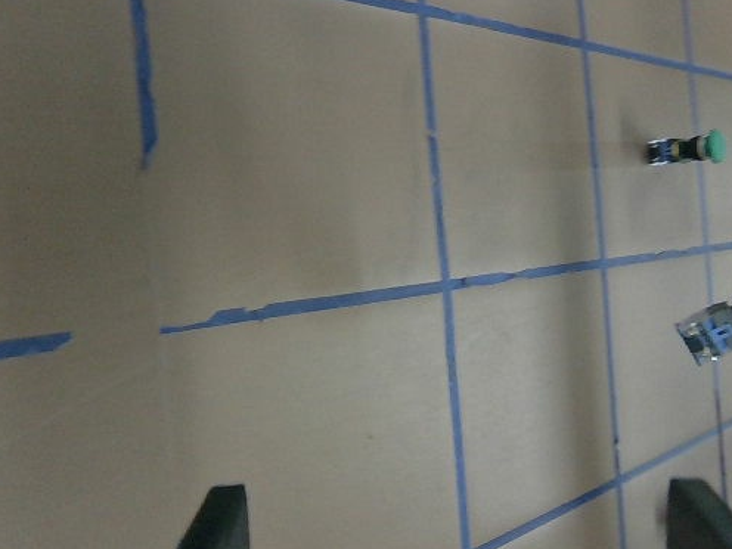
Question: In this photo, does pixel [554, 489] lie less than 48 cm from the point the shot was taken from?
Answer: Nope

Question: depth from camera for pixel [0, 76]
I need it in centimeters. Leave out the unit.
Answer: 38.3

Question: Does the gap between the lens and pixel [53, 406] exceed 30 cm?
Answer: Yep

Question: Guess how far pixel [109, 313] is from the lens. I need it in centimeters. Leave out the unit.
Answer: 42.3

